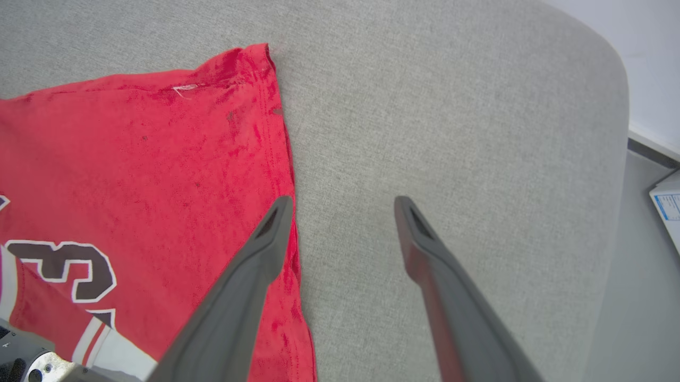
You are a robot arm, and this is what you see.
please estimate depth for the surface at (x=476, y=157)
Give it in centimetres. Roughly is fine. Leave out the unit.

23

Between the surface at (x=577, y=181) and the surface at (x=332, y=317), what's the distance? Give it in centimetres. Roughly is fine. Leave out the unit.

26

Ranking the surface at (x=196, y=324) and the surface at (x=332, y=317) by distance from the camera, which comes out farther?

surface at (x=332, y=317)

